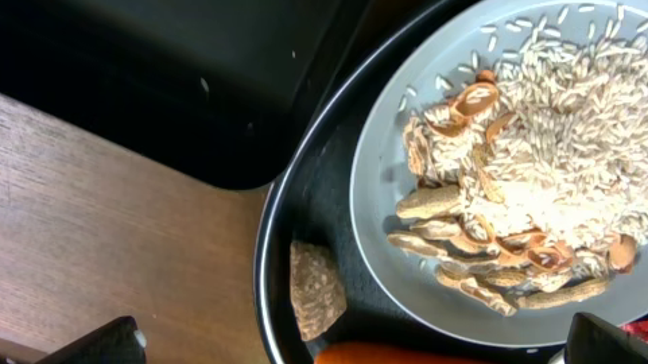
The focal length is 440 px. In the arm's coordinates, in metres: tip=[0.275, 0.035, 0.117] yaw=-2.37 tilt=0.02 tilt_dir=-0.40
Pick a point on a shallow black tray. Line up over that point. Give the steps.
Shallow black tray: pixel (129, 50)
Where the gripper would land: (360, 158)
Offset right in the picture ≈ -0.101 m
Offset up in the picture ≈ 0.042 m
Picture right, in the arm's axes = (cos(yaw), sin(yaw)) = (cos(-2.37), sin(-2.37)) = (-0.717, -0.697)
Picture up, in the arm's axes = (-sin(yaw), cos(yaw)) = (0.697, -0.717)
Move = offset right × picture right + offset up × picture up = -0.101 × (-0.717, -0.697) + 0.042 × (0.697, -0.717) = (0.102, 0.040) m
Target = tip + move = (0.275, 0.035) + (0.102, 0.040) = (0.377, 0.075) m
Distance to move = √(0.102² + 0.040²) = 0.110 m
Lined up before moving (within 0.02 m)? 0.110 ≥ 0.02, so no
